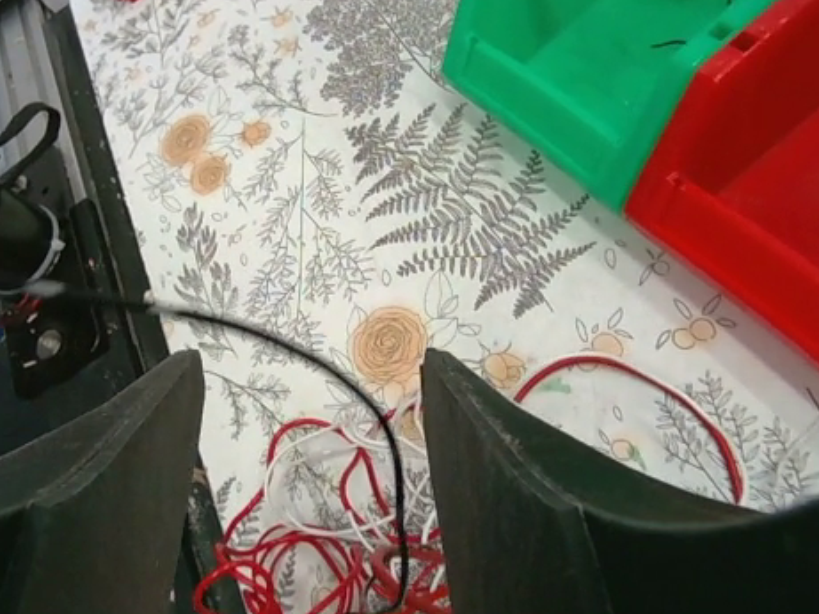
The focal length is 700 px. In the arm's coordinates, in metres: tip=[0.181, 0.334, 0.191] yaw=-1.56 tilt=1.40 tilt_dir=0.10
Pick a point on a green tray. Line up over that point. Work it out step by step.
Green tray: pixel (558, 23)
Going straight down, the gripper lands at: (495, 511)
Gap right in the picture ≈ 0.066 m
Gap up in the picture ≈ 0.232 m
Picture right, in the arm's axes = (cos(yaw), sin(yaw)) = (cos(-1.56), sin(-1.56)) = (0.011, -1.000)
Picture up, in the arm's axes = (-sin(yaw), cos(yaw)) = (1.000, 0.011)
Move = gap right × picture right + gap up × picture up = 0.066 × (0.011, -1.000) + 0.232 × (1.000, 0.011) = (0.233, -0.063) m
Goal = tip + move = (0.181, 0.334) + (0.233, -0.063) = (0.414, 0.271) m
Length of the move = √(0.233² + (-0.063)²) = 0.241 m
Lined up before moving (within 0.02 m)? 0.241 ≥ 0.02, so no
